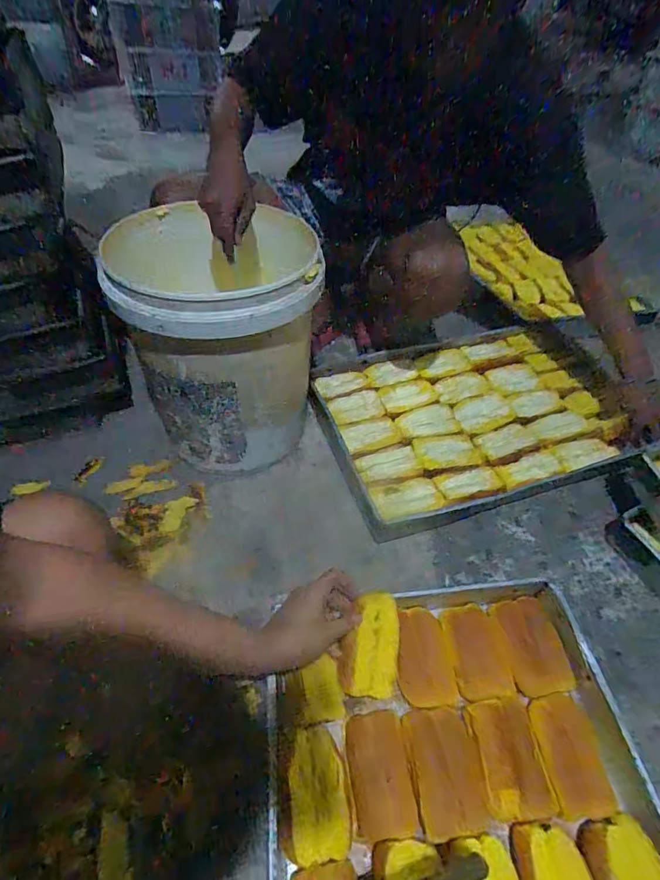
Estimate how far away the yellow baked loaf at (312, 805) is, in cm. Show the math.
Edges: (307, 727), (322, 864)
Real span ≈ 15.1 cm
Span in the image = √((322 - 307)² + (864 - 727)²) = 138 px
Focal length ≈ 460 px
Depth = focal length × real span / span in the image = 460 × 15.1 / 138 = 50.3 cm
